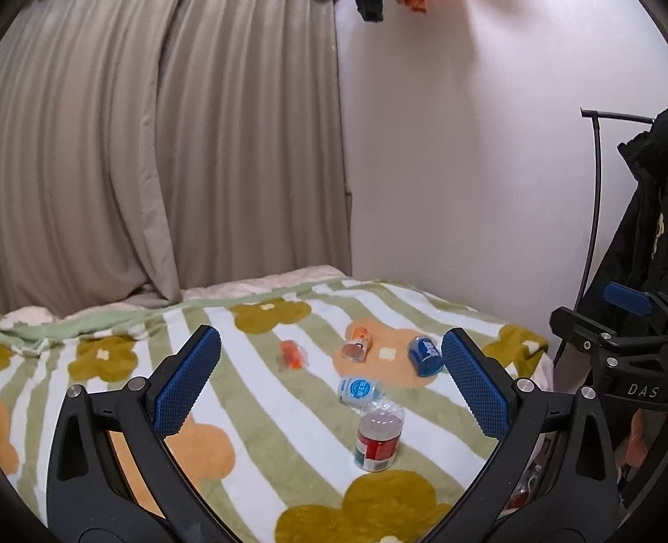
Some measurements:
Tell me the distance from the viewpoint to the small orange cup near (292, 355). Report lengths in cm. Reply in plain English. In camera coordinates, the small orange cup near (292, 355) has a depth of 60.1 centimeters.
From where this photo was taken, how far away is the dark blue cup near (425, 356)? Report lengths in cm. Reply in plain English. The dark blue cup near (425, 356) has a depth from the camera of 50.9 centimeters.
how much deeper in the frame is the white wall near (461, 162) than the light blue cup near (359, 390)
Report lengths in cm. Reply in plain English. Relative to the camera, the white wall near (461, 162) is deeper than the light blue cup near (359, 390) by 36.5 centimeters.
